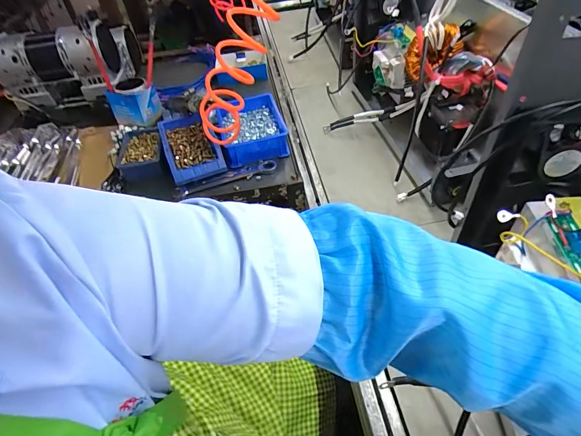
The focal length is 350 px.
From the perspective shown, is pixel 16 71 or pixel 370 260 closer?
pixel 370 260

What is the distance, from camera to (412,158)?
0.809 m

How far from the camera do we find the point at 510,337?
0.570 feet

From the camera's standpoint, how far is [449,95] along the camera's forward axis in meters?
0.690

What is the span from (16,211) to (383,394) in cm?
46.8

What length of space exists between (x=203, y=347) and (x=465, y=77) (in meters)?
0.687

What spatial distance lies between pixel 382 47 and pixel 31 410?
3.039ft

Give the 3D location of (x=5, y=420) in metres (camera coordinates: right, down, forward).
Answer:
(-0.124, 0.088, 0.152)

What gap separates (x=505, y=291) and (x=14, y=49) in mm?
1166

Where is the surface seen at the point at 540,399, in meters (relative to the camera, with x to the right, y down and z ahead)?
(0.122, 0.089, 0.171)

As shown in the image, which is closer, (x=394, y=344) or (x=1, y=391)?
(x=1, y=391)

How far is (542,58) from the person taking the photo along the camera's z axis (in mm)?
375

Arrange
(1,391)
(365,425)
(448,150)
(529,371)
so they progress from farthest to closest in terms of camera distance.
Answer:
(448,150)
(365,425)
(529,371)
(1,391)

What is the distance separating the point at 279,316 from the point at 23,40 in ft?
3.642

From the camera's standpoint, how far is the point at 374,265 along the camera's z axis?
19.4 centimetres

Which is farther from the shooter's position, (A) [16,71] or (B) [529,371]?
(A) [16,71]

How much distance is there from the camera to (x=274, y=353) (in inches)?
7.69

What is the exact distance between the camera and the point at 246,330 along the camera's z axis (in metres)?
0.184

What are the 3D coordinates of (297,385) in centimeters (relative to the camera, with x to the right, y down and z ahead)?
(1.3, 29.7, 62.0)

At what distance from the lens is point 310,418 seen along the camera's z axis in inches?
24.63

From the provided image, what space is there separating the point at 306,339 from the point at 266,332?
0.081 ft

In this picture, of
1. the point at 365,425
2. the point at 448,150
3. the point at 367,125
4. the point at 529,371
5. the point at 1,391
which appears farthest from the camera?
the point at 367,125

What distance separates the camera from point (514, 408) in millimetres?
183
